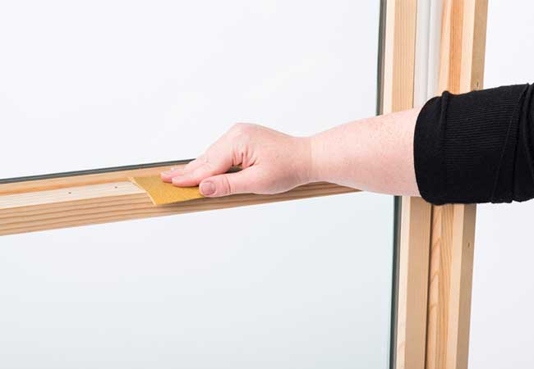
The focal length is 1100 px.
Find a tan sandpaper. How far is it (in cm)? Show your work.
Location: (165, 190)
Edge pixels: (130, 179), (202, 197)
Apparent size = √((202 - 130)² + (197 - 179)²) = 74 px
Real size ≈ 8.0 cm
Depth = focal length · real size / apparent size = 1100 · 8.0 / 74 = 118.9 cm
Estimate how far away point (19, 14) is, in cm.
117.9
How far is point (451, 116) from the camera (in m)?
1.194
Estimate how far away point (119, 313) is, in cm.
132.7
